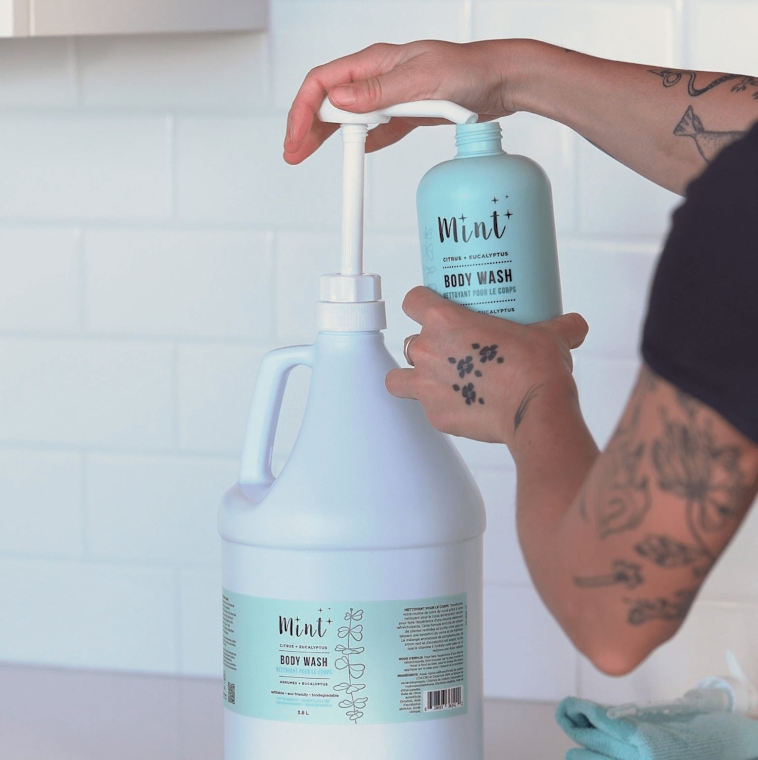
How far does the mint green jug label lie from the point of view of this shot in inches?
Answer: about 39.7 in
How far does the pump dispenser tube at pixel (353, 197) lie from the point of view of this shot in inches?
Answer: about 41.3 in
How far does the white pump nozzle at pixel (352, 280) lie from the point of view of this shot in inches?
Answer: about 41.1 in
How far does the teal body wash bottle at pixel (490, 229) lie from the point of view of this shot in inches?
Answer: about 37.7 in
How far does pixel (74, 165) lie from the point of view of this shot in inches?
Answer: about 53.9 in
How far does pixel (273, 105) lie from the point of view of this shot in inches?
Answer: about 52.1 in
